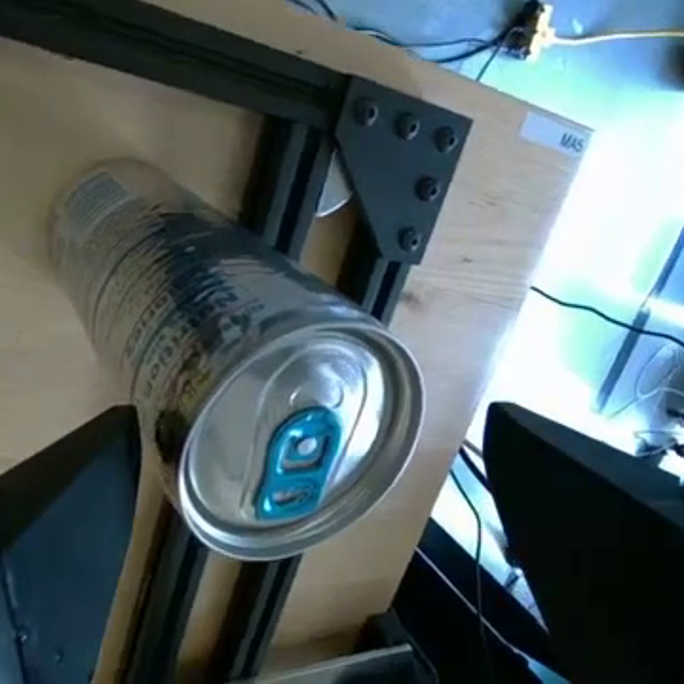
Q: is the silver lid thinner than 4 centimeters across
Yes or no?
A: no
Q: How wide is the can where the fingers would close on it? In centimeters, please.
A: About 4.8 centimeters across.
Q: Let me know the depth of the silver lid. In centimeters, please.
A: It's roughly 11.7 centimeters from the lens.
Q: Quick one: depth of the can? In centimeters, please.
A: 10.6 centimeters, roughly.
